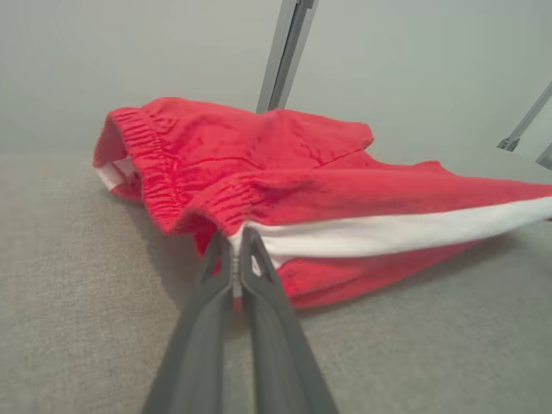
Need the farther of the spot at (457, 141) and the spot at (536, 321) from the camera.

The spot at (457, 141).

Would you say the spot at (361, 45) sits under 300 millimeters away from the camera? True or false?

False.

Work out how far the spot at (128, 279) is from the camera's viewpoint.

159 millimeters.

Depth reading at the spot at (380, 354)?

167 millimeters.

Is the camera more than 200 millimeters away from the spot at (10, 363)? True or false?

False.

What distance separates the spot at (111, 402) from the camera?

112 millimeters.

